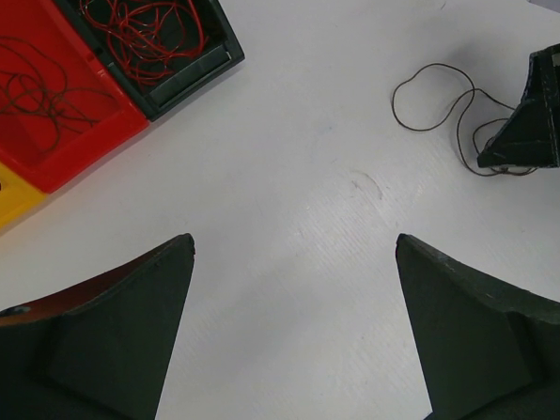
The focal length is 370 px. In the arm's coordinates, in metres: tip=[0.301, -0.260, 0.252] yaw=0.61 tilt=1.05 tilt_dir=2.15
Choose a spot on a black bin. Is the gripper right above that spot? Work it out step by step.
Black bin: at (183, 54)
Going straight down, the gripper lands at: (285, 254)
Gap right in the image ≈ -0.104 m
Gap up in the image ≈ 0.196 m
Image right, in the arm's axes = (cos(yaw), sin(yaw)) = (cos(0.61), sin(0.61)) = (0.820, 0.573)
Image up, in the arm's axes = (-sin(yaw), cos(yaw)) = (-0.573, 0.820)
Move = gap right * image right + gap up * image up = -0.104 * (0.820, 0.573) + 0.196 * (-0.573, 0.820) = (-0.198, 0.101) m
Target = tip + move = (0.301, -0.260) + (-0.198, 0.101) = (0.103, -0.159) m
Distance to move = sqrt((-0.198)^2 + 0.101^2) = 0.222 m
Lined up (within 0.02 m)? 0.222 >= 0.02, so no
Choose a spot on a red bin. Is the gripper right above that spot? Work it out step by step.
Red bin: at (52, 110)
Going straight down, the gripper lands at: (285, 254)
Gap right in the image ≈ -0.249 m
Gap up in the image ≈ 0.150 m
Image right, in the arm's axes = (cos(yaw), sin(yaw)) = (cos(0.61), sin(0.61)) = (0.820, 0.573)
Image up, in the arm's axes = (-sin(yaw), cos(yaw)) = (-0.573, 0.820)
Move = gap right * image right + gap up * image up = -0.249 * (0.820, 0.573) + 0.150 * (-0.573, 0.820) = (-0.290, -0.020) m
Target = tip + move = (0.301, -0.260) + (-0.290, -0.020) = (0.011, -0.280) m
Distance to move = sqrt((-0.290)^2 + (-0.020)^2) = 0.291 m
Lined up (within 0.02 m)? 0.291 >= 0.02, so no
